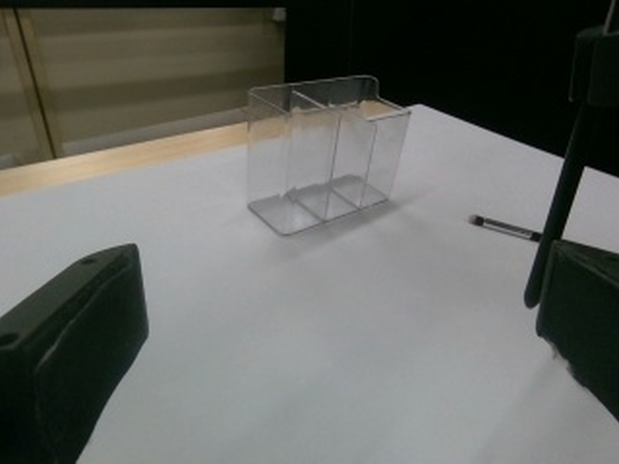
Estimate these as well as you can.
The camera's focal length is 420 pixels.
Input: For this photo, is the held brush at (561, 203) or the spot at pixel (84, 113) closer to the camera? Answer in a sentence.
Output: Between the spot at pixel (84, 113) and the held brush at (561, 203), the nearer to the camera turns out to be the held brush at (561, 203).
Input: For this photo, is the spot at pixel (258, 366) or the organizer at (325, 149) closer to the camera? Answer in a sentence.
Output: Between the organizer at (325, 149) and the spot at pixel (258, 366), the nearer to the camera turns out to be the spot at pixel (258, 366).
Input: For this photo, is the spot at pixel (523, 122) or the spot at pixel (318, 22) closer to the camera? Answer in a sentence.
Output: Between the spot at pixel (318, 22) and the spot at pixel (523, 122), the nearer to the camera turns out to be the spot at pixel (523, 122).
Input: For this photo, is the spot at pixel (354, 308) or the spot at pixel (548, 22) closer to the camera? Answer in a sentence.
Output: Between the spot at pixel (548, 22) and the spot at pixel (354, 308), the nearer to the camera turns out to be the spot at pixel (354, 308).
